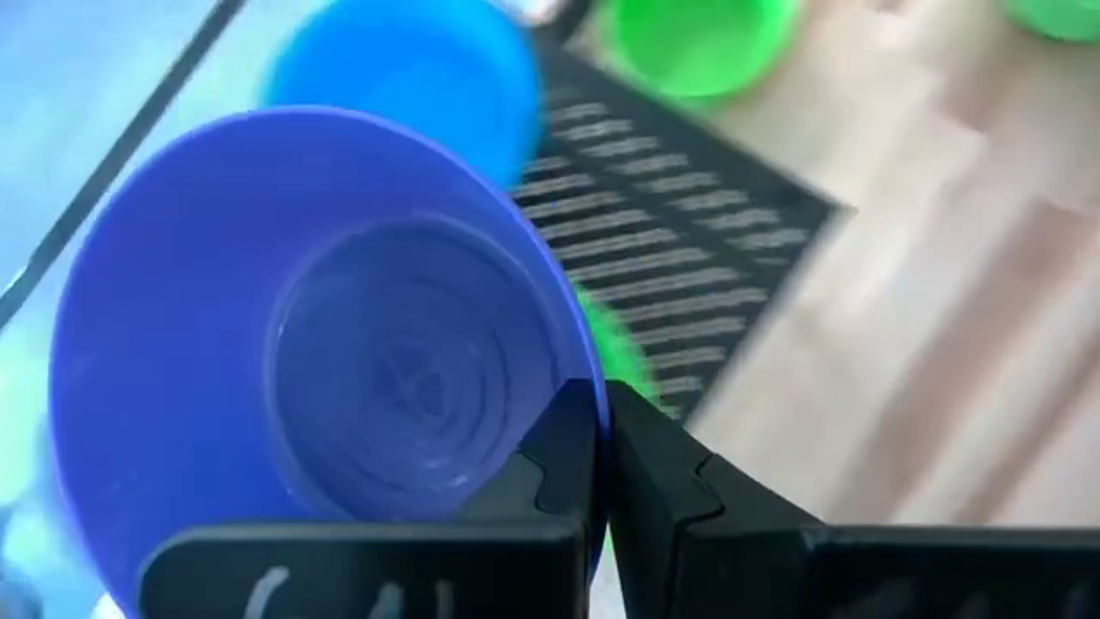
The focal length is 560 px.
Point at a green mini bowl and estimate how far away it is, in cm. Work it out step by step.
Location: (693, 49)
Edge pixels: (609, 49), (784, 49)
Span in the image = 784 - 609 = 175 px
Real span ≈ 11.9 cm
Depth = focal length × real span / span in the image = 560 × 11.9 / 175 = 38.1 cm
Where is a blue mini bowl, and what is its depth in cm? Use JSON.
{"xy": [425, 62], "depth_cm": 25.6}
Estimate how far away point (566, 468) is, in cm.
6.9
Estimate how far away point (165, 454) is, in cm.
13.3
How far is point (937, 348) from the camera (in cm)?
36.0
